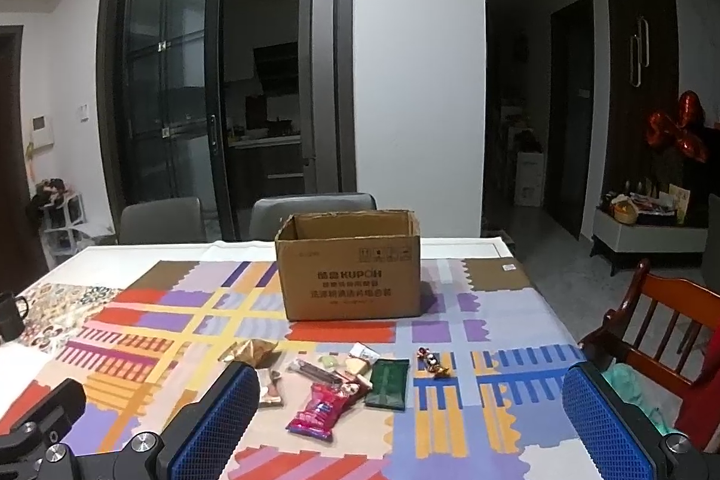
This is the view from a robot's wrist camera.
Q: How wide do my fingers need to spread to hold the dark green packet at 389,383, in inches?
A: Around 2.0 in, I'd say.
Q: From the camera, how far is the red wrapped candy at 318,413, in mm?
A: Looks like 402 mm.
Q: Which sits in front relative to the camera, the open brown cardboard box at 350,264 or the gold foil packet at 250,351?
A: The gold foil packet is nearer the lens.
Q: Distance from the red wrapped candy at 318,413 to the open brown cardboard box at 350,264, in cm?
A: Around 25.2 cm, point to point.
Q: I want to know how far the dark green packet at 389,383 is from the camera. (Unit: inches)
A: 18.7 in from the camera.
